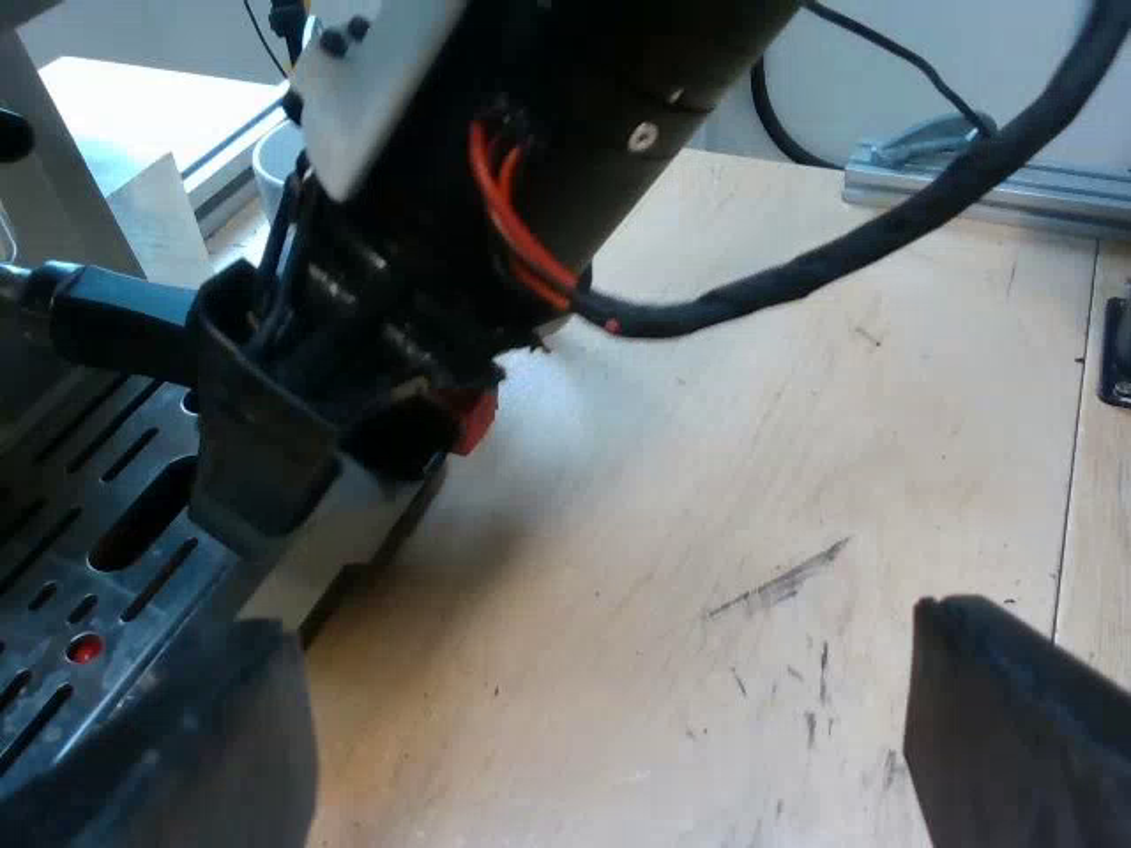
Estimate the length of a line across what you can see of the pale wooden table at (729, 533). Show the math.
True span: about 25.4 cm
Edges: (416, 533), (1064, 533)
Span in the image = 1064 - 416 = 648 px
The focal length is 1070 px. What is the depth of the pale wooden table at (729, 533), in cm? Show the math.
Depth = focal length * true span / span in the image = 1070 * 25.4 / 648 = 41.9 cm
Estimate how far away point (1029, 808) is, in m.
0.093
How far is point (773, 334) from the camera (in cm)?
51.8
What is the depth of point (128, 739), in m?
0.089
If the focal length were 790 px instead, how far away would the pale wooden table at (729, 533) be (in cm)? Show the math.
Depth = focal length * true span / span in the image = 790 * 25.4 / 648 = 31.0 cm
